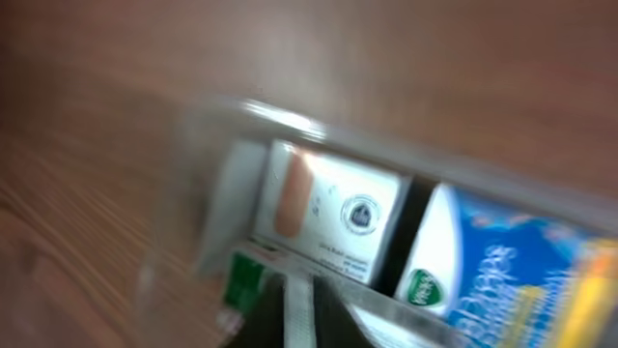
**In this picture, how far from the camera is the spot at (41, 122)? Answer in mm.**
385mm

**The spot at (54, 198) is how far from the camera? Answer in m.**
0.367m

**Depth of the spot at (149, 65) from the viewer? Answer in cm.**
30.1cm

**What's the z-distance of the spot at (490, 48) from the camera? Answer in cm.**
17.9cm

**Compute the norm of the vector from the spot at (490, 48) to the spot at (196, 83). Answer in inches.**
8.8in

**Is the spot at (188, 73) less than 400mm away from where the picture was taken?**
yep

